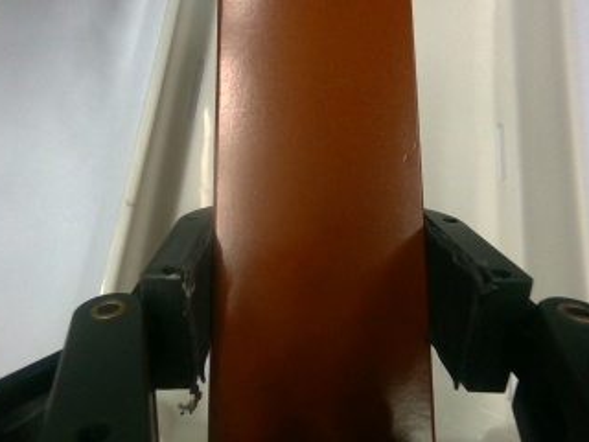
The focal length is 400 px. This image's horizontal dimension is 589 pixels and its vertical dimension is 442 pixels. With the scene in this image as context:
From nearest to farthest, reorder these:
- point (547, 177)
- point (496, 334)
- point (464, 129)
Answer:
1. point (496, 334)
2. point (547, 177)
3. point (464, 129)

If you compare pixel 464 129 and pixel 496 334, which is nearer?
pixel 496 334

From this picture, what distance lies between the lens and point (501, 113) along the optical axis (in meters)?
0.238

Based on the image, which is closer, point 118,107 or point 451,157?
point 118,107

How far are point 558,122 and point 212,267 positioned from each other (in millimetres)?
206

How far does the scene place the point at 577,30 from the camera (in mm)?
276

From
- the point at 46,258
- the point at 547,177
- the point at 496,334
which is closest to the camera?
the point at 496,334

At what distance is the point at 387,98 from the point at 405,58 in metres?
0.010

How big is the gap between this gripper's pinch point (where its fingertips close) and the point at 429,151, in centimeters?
13.8

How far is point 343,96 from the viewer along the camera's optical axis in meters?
0.086

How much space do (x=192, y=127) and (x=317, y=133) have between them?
0.407 ft

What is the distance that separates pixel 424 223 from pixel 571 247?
5.64 inches

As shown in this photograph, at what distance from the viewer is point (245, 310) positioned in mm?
80

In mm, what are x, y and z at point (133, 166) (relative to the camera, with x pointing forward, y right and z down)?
(148, -61, -21)

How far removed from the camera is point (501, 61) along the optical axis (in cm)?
24.7

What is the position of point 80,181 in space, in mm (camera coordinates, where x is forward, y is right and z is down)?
(178, -98, -18)

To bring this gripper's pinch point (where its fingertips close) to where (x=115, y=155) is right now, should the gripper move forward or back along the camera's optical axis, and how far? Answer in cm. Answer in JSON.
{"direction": "forward", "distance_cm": 7.1}

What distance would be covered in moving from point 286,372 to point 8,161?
16.8cm

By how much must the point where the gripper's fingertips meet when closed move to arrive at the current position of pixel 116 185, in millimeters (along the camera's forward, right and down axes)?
(69, -86, -23)

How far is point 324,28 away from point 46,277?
0.153 meters

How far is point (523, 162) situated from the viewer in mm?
226

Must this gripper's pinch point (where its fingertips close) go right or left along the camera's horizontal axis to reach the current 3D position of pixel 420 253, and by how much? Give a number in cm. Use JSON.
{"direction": "right", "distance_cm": 2.3}

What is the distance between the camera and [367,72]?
0.087 metres

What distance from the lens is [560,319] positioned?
65 millimetres

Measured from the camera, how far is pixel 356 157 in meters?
0.085

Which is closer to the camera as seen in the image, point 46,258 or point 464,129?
point 46,258

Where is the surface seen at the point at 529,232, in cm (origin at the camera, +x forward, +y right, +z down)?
(21.5, 12.3, 0.6)
